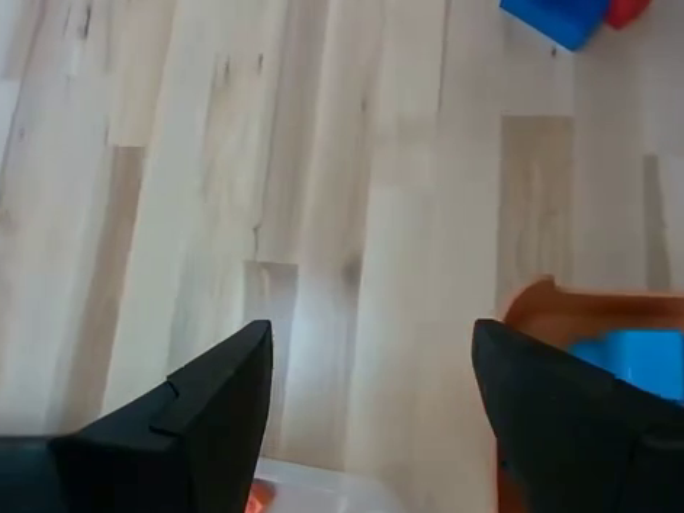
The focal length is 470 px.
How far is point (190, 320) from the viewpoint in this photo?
1.082ft

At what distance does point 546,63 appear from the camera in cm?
33.4

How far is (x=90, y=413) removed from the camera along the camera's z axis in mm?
325

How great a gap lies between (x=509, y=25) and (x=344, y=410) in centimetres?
29.5

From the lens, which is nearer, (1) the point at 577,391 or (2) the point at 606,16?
(1) the point at 577,391

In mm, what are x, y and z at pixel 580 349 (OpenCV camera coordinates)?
(134, 53, 267)

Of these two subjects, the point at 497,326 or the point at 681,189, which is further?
the point at 681,189

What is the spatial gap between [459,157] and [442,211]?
0.040m

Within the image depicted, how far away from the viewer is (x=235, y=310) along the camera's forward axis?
32.7 cm

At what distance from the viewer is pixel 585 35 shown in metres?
0.322

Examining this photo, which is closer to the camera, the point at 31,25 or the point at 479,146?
the point at 479,146

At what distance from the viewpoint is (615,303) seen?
0.262 metres

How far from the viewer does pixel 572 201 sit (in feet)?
1.023

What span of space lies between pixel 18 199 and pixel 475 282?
0.359m

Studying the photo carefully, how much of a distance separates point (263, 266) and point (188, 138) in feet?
0.395

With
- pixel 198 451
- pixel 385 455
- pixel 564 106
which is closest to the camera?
pixel 198 451

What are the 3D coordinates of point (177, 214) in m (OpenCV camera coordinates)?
(-0.123, -0.031, 0.348)

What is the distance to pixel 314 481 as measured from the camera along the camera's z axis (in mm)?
295

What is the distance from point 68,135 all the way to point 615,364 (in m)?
0.415

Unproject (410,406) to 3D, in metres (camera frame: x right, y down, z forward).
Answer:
(0.043, 0.095, 0.299)

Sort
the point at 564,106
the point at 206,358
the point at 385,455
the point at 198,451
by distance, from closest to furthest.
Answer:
the point at 198,451, the point at 206,358, the point at 385,455, the point at 564,106

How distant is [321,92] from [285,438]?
0.247m

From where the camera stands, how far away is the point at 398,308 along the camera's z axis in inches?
12.31
